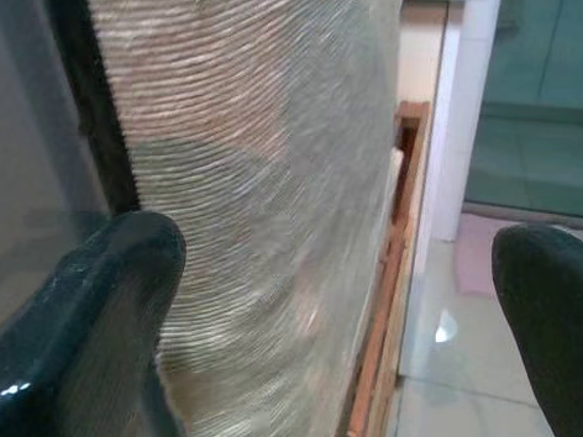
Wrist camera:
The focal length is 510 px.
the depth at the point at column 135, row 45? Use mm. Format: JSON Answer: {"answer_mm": 96}
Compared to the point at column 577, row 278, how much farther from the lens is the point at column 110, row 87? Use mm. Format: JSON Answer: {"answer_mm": 26}
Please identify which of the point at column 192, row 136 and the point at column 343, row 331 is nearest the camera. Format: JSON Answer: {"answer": "point at column 192, row 136"}
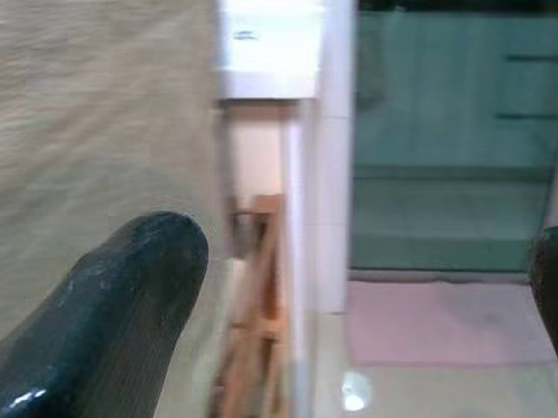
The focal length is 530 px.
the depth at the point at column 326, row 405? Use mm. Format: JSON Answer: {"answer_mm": 1093}
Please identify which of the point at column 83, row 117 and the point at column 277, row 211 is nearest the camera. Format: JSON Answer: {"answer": "point at column 83, row 117"}
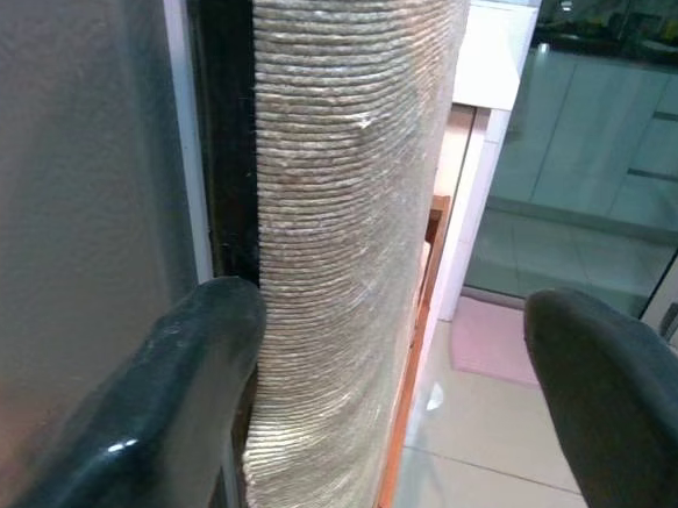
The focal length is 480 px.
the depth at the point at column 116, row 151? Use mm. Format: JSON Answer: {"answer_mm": 99}
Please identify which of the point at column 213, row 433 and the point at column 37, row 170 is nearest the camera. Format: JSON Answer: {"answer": "point at column 213, row 433"}
